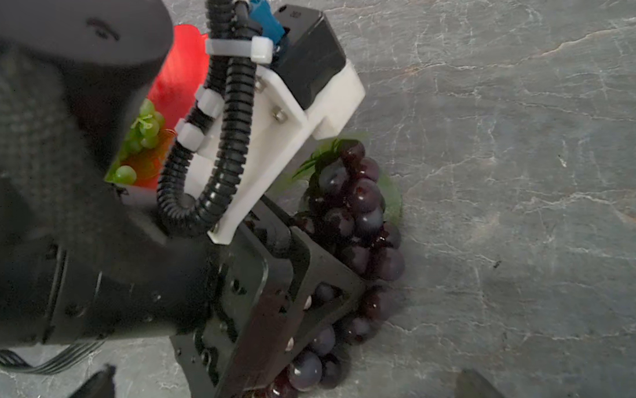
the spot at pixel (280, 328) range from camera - 15.4 centimetres
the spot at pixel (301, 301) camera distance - 16.1 centimetres
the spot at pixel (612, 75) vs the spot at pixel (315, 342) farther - the spot at pixel (612, 75)
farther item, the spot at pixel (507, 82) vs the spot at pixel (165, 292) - the spot at pixel (507, 82)
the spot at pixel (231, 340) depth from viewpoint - 14.6 centimetres
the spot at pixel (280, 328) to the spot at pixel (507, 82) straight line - 24.3 centimetres
